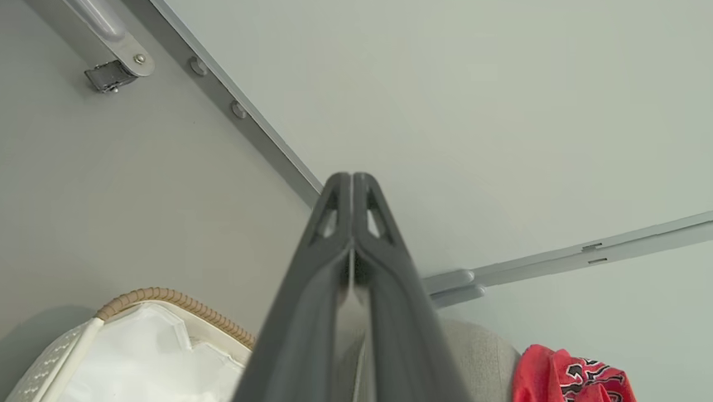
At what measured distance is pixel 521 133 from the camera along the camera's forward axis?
0.65 metres

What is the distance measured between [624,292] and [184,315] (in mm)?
903

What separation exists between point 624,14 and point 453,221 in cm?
45.1

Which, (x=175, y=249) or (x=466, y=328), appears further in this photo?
(x=466, y=328)

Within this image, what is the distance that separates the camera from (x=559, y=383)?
1.910ft

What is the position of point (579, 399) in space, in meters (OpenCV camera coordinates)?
(0.301, 0.267, 0.572)

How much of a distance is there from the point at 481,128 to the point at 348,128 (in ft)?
0.72

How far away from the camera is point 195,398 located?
0.47 meters

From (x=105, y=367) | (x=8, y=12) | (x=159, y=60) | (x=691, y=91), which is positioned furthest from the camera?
(x=159, y=60)

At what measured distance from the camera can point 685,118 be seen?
59.2cm

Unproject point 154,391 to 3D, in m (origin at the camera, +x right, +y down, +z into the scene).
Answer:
(-0.217, 0.205, 0.437)

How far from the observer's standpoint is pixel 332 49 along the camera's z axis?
59.1 centimetres

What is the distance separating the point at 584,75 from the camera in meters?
0.57

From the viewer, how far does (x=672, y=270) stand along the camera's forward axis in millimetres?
831

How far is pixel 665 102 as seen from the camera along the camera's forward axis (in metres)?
0.58

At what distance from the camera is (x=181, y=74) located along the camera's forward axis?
2.195 ft

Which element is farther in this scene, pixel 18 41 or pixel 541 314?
pixel 541 314

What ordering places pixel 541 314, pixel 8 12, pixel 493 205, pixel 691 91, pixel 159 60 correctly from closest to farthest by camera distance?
pixel 8 12
pixel 691 91
pixel 159 60
pixel 493 205
pixel 541 314

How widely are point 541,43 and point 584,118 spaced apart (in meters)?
0.15

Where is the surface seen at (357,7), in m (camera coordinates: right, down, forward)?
(0.002, -0.271, 0.541)

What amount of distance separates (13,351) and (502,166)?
0.70m

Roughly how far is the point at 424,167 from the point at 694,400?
1.16 m

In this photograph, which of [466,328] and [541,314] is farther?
[541,314]
